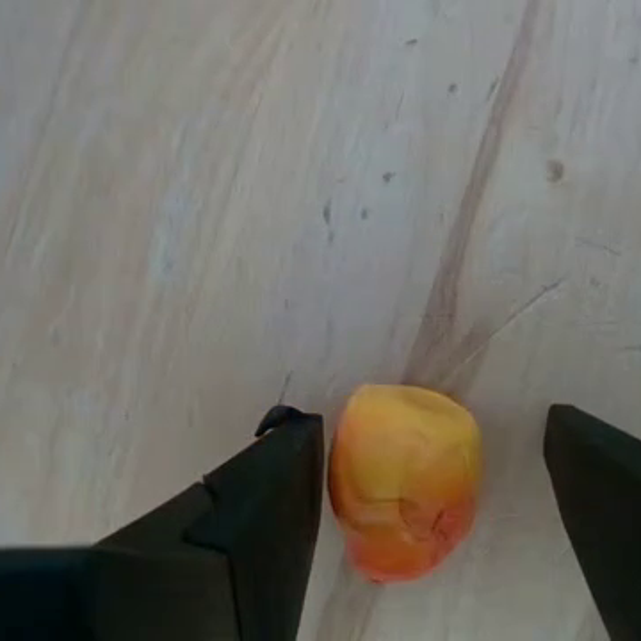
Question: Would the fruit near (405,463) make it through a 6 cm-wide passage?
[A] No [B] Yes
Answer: [B]

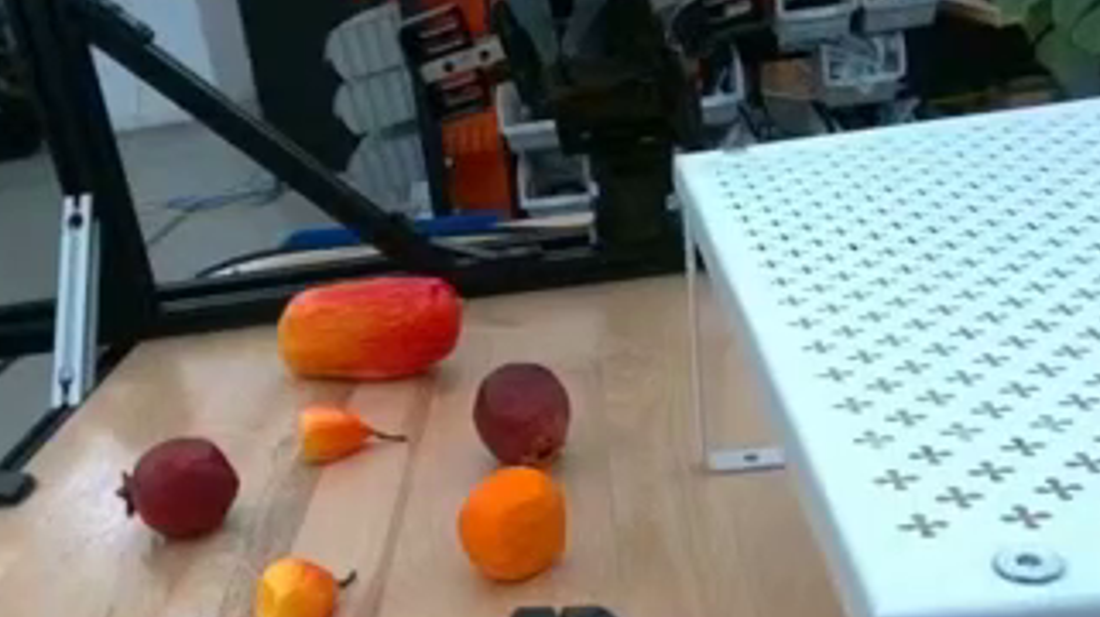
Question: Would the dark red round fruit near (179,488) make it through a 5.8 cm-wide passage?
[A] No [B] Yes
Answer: [B]

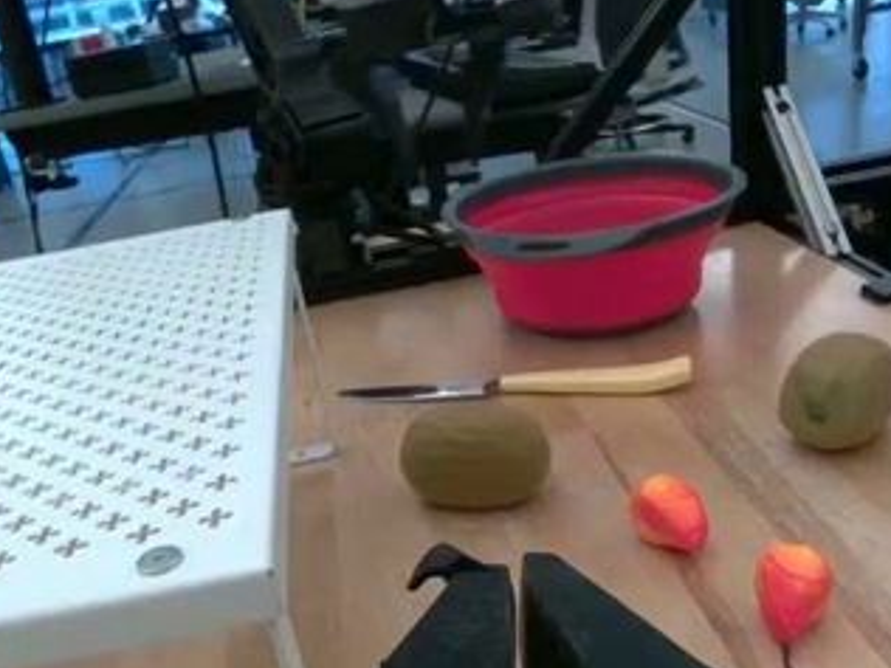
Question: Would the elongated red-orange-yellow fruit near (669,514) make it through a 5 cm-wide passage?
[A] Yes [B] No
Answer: [A]

